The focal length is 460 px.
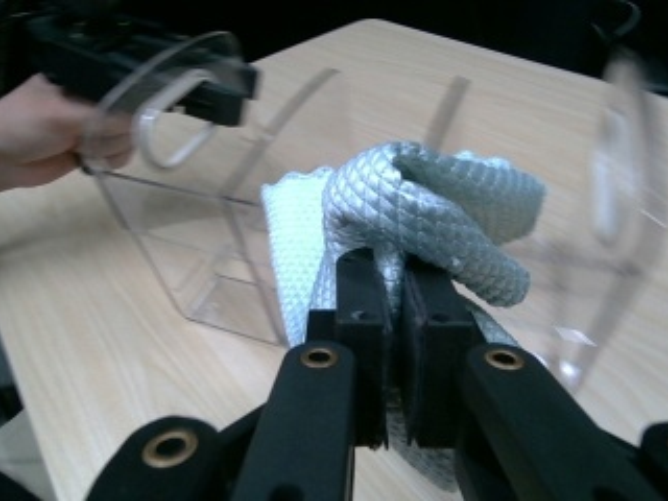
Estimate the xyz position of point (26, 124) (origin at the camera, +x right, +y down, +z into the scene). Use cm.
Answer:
(-19.6, -8.1, 29.0)

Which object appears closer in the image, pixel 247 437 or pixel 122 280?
pixel 247 437

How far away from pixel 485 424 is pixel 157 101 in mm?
262

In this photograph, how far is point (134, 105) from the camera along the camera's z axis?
267mm

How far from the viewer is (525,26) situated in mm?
1437

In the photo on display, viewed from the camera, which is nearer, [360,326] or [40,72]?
[360,326]

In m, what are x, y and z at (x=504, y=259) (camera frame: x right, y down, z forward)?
(0.037, 0.002, 0.098)

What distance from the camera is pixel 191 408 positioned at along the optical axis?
265 mm

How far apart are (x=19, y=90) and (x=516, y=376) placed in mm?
344

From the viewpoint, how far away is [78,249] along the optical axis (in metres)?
0.38

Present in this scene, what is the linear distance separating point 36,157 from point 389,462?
0.975 feet

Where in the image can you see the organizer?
[209,259]

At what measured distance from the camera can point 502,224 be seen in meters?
0.11

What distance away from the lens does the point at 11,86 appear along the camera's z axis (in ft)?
0.98

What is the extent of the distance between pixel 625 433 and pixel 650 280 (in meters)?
0.12

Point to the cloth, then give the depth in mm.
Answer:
(428, 205), 88 mm

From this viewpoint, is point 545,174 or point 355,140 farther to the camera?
point 355,140

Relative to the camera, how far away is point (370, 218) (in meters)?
0.09

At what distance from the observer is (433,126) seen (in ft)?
1.51
